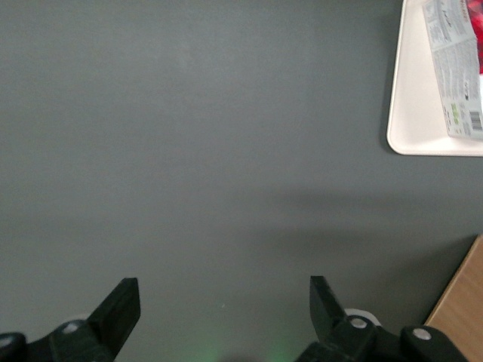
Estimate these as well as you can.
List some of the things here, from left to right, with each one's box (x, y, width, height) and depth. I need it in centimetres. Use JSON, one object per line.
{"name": "white plastic tray", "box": [387, 0, 96, 157], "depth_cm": 49.4}
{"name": "brown wooden box", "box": [426, 235, 57, 127], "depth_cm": 50.8}

